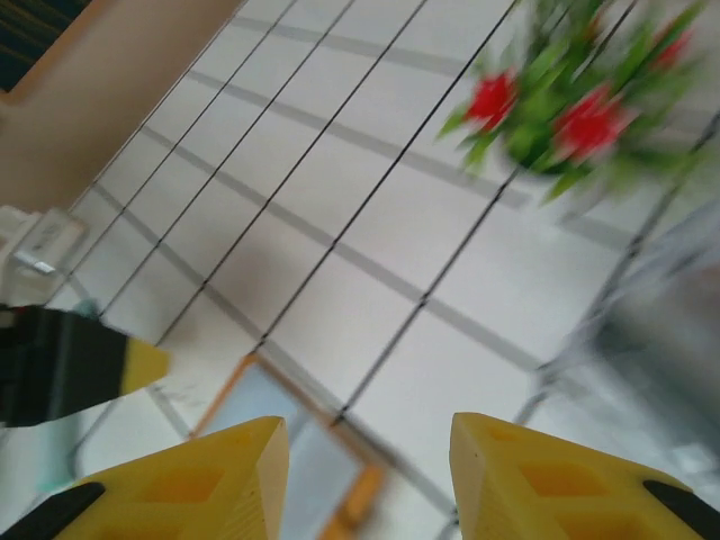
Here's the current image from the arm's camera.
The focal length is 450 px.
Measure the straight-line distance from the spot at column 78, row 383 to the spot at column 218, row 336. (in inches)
6.1

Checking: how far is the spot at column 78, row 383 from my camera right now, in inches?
9.6

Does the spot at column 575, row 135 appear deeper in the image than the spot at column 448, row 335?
nope

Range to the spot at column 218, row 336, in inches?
15.5

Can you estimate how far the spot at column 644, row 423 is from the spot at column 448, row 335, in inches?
4.8

